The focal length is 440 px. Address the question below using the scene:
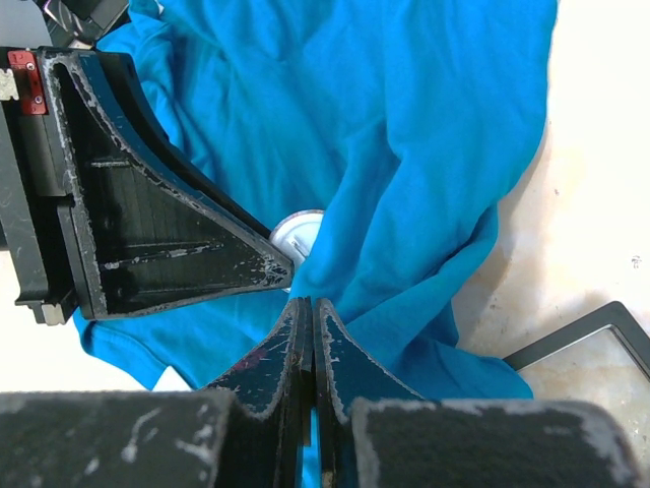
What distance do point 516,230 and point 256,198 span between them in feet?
0.509

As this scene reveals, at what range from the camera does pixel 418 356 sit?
0.179m

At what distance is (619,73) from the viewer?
20.5 centimetres

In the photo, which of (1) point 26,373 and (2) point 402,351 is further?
(1) point 26,373

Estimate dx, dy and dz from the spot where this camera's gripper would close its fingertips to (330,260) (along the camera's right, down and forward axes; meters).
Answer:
(0.007, -0.014, 0.042)

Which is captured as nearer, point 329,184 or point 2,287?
point 329,184

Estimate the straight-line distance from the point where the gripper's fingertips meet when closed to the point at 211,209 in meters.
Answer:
0.059

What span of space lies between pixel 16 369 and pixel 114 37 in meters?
0.293

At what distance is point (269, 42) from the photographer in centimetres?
30.0

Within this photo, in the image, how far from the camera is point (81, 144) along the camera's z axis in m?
0.150

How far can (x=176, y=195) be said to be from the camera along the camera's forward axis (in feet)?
0.549

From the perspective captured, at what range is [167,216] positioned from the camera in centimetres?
17.2

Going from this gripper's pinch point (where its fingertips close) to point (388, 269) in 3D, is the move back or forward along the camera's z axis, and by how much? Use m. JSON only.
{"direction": "forward", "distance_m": 0.038}

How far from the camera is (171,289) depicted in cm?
18.5

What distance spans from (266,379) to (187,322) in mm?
220

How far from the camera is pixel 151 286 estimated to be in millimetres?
182

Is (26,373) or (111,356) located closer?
(111,356)

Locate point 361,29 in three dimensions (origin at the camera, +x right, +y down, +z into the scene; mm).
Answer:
(23, -136, 279)

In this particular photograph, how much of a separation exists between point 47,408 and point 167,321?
0.901ft

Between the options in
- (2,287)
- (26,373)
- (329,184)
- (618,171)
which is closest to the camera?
(618,171)

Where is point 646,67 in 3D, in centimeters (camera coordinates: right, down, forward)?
(14.8, -8.1, 20.1)

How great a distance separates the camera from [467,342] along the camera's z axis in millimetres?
205

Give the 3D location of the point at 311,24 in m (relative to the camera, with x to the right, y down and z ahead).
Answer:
(-0.009, -0.148, 0.296)

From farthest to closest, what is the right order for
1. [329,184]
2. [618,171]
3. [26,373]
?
[26,373]
[329,184]
[618,171]

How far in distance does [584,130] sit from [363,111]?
0.117 meters

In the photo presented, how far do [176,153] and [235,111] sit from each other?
12.6cm

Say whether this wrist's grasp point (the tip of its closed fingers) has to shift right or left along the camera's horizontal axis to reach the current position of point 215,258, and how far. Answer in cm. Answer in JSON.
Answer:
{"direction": "left", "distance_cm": 4.2}
